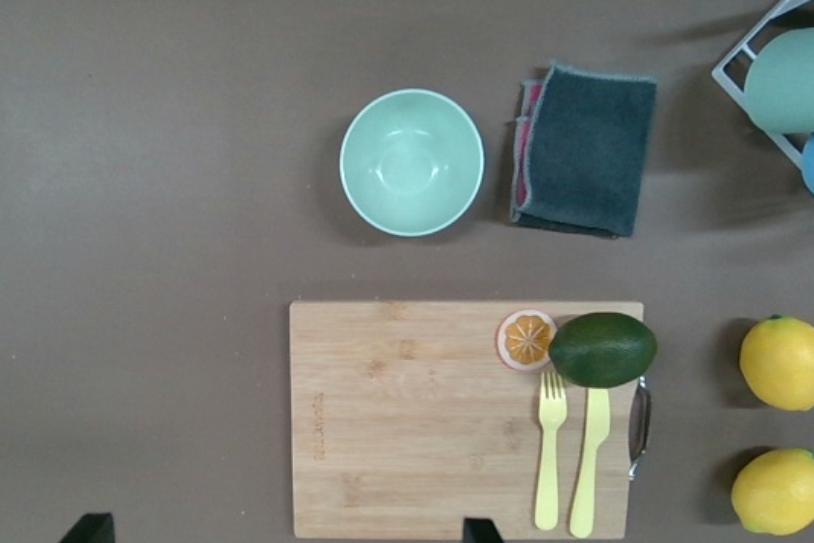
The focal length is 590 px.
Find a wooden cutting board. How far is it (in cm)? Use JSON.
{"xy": [415, 429], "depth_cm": 57.0}
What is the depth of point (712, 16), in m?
0.517
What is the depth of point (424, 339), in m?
0.555
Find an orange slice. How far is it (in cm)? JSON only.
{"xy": [523, 337], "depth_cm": 54.7}
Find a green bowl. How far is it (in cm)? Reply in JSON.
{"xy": [412, 160], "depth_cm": 53.3}
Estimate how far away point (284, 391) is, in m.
0.583
